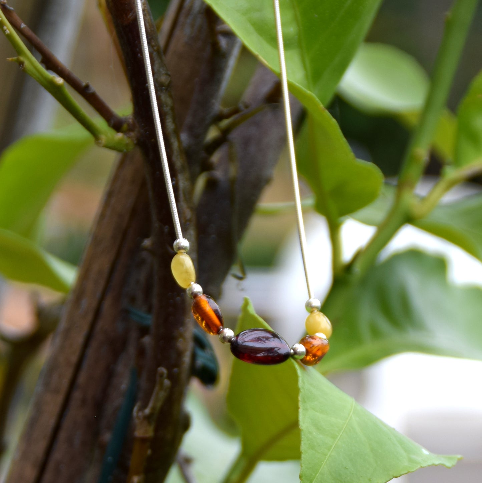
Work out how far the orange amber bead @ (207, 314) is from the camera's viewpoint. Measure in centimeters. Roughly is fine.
20 centimeters.
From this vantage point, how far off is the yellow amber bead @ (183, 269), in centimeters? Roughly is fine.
19 centimeters.
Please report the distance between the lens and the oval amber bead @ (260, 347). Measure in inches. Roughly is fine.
7 inches.
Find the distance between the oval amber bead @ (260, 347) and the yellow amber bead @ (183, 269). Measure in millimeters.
26 millimeters.
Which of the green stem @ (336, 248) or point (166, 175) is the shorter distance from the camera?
Point (166, 175).
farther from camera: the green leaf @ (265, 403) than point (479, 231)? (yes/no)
No.
